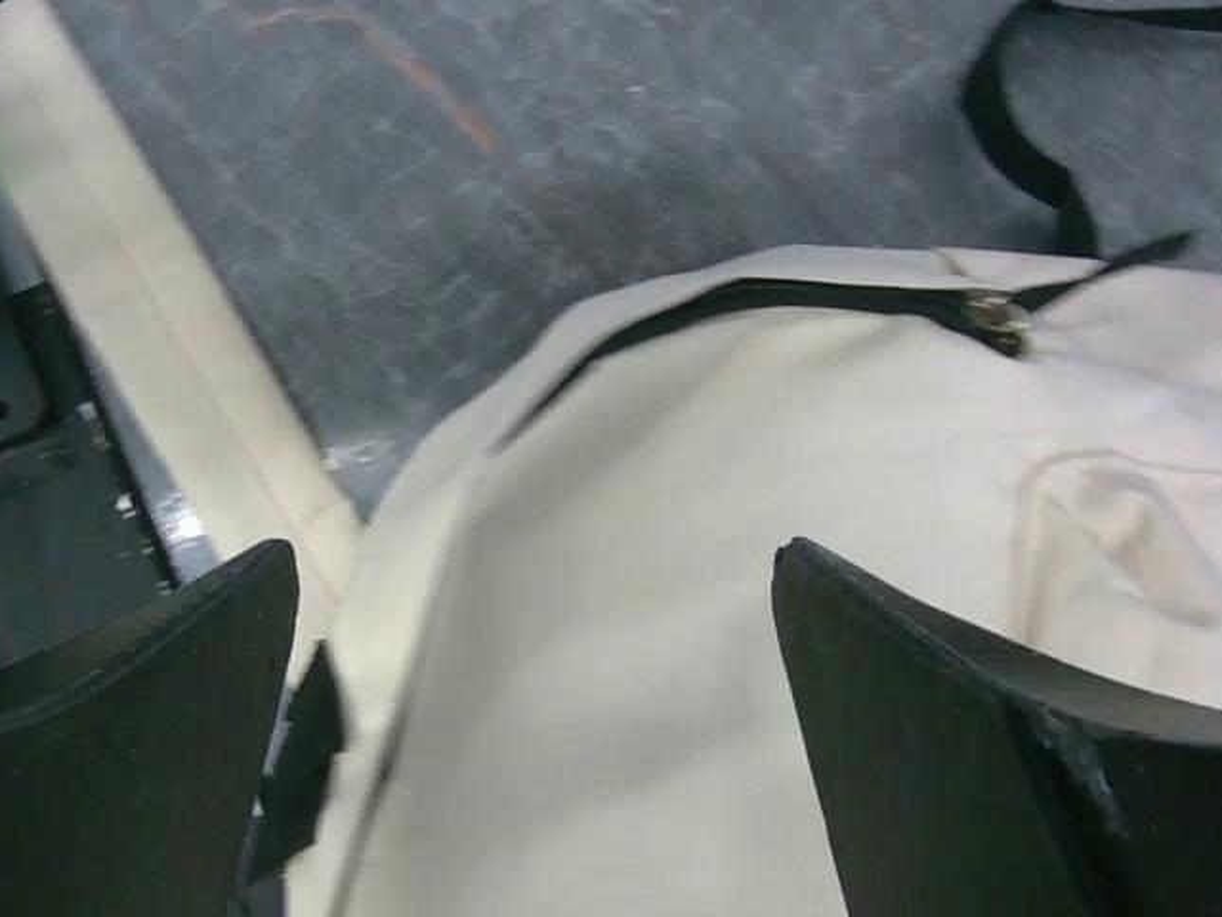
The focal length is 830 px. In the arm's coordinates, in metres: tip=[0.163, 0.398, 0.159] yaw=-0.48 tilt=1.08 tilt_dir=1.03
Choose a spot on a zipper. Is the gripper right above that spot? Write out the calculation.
Zipper: pixel (808, 295)
Where the gripper would land: (502, 580)
Gap right in the picture ≈ 0.092 m
Gap up in the picture ≈ 0.087 m
Picture right, in the arm's axes = (cos(yaw), sin(yaw)) = (cos(-0.48), sin(-0.48)) = (0.887, -0.462)
Picture up, in the arm's axes = (-sin(yaw), cos(yaw)) = (0.462, 0.887)
Move = gap right × picture right + gap up × picture up = 0.092 × (0.887, -0.462) + 0.087 × (0.462, 0.887) = (0.122, 0.035) m
New position = tip + move = (0.163, 0.398) + (0.122, 0.035) = (0.285, 0.433) m
Length of the move = √(0.122² + 0.035²) = 0.127 m
Lined up (within 0.02 m)? 0.127 ≥ 0.02, so no
